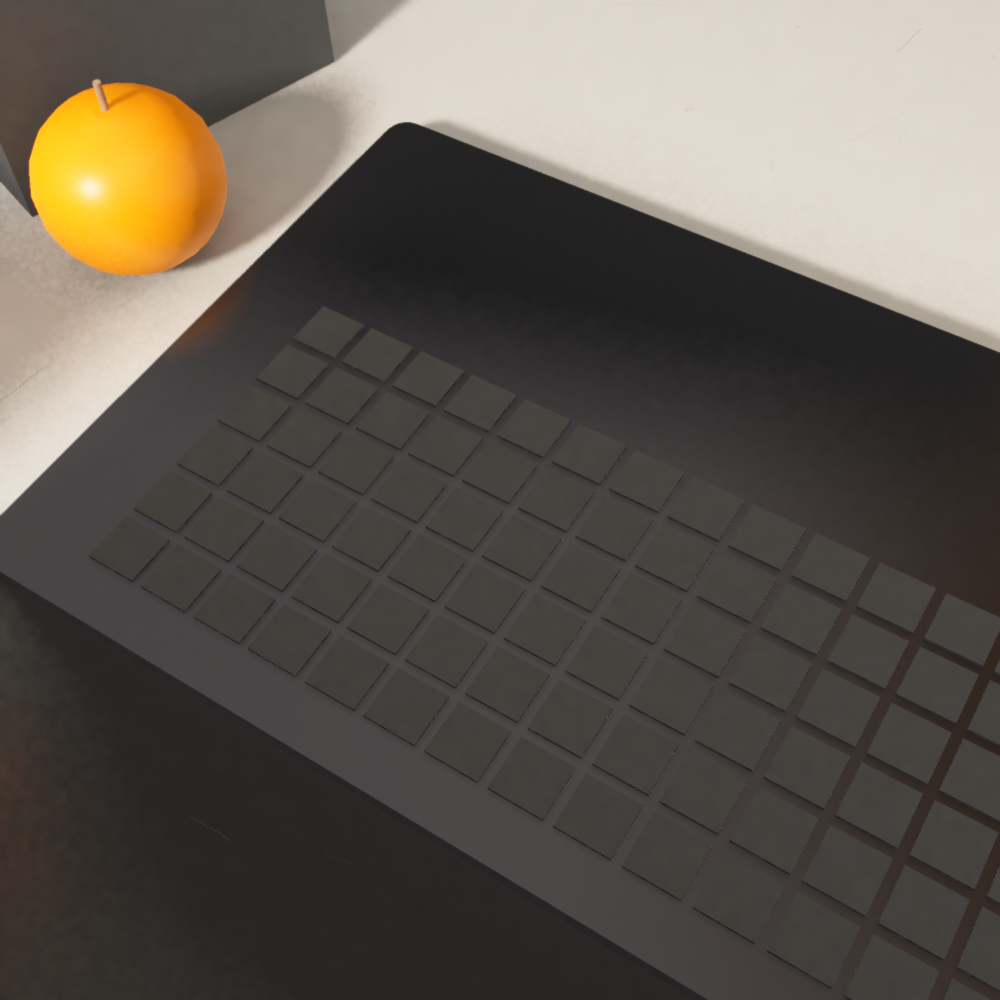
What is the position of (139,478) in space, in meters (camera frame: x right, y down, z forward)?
(-0.106, -0.006, 0.386)

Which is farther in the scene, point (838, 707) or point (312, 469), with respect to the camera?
point (312, 469)

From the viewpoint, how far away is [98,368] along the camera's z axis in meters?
0.427

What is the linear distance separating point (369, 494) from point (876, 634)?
0.146 m

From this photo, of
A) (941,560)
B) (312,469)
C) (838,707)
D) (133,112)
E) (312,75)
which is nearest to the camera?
(838,707)

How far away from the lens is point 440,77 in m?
0.507

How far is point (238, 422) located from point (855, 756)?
7.90 inches

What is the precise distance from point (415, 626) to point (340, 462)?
0.061m

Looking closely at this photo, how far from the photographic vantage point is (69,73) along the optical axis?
0.442 metres

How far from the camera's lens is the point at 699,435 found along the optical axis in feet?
1.272

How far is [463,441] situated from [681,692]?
101 mm

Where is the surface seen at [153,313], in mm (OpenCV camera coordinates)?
(-116, -63, 440)

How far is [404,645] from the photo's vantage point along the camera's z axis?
351 mm

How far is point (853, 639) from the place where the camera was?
0.346m

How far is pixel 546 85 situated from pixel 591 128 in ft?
0.100

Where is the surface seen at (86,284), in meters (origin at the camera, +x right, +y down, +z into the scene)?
(-0.142, -0.074, 0.449)

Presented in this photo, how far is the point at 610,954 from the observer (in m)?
0.290

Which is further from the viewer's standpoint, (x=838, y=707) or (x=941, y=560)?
(x=941, y=560)

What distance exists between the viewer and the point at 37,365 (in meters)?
0.429

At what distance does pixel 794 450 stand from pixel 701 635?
0.070m

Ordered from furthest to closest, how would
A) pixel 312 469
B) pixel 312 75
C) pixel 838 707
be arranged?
1. pixel 312 75
2. pixel 312 469
3. pixel 838 707

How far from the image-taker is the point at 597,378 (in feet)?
1.318

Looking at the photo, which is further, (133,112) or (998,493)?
(133,112)
